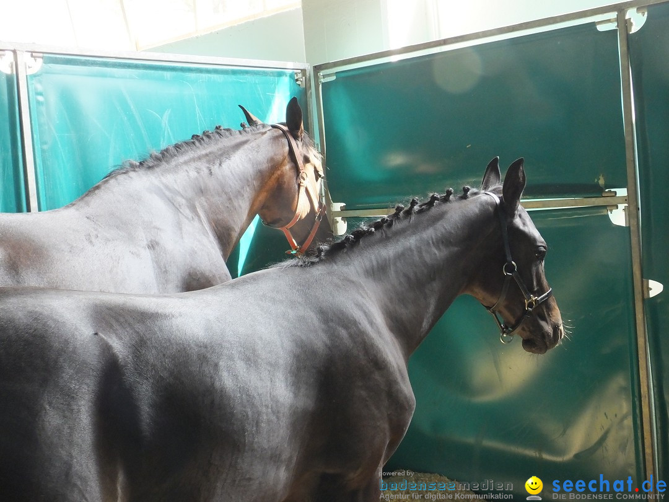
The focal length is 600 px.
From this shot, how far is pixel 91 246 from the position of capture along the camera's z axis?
7.85ft

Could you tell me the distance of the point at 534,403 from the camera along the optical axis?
356 centimetres

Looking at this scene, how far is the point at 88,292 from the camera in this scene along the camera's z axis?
5.23 feet

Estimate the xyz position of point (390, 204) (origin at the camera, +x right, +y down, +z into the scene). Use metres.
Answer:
(0.37, -0.31, 3.95)

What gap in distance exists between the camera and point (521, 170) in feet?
7.65

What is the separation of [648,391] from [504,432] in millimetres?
879

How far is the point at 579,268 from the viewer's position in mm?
3352

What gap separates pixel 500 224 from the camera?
2400mm

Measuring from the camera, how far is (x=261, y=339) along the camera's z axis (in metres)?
1.78

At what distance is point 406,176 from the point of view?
386cm

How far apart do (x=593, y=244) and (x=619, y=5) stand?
1.25m

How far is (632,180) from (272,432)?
7.93 ft

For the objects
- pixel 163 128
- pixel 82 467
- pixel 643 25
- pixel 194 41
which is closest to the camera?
pixel 82 467

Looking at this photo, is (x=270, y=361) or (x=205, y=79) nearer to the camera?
(x=270, y=361)

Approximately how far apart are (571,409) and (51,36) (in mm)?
8133

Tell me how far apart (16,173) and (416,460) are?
2988 millimetres

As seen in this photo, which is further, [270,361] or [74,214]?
[74,214]

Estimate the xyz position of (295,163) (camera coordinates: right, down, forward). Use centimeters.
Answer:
(-23, -51, 353)

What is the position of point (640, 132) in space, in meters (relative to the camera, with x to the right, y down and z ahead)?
(1.59, -0.62, 3.11)

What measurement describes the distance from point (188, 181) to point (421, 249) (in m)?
1.35

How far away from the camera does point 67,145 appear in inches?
126

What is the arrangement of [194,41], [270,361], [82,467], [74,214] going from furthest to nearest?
1. [194,41]
2. [74,214]
3. [270,361]
4. [82,467]

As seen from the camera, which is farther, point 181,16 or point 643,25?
point 181,16
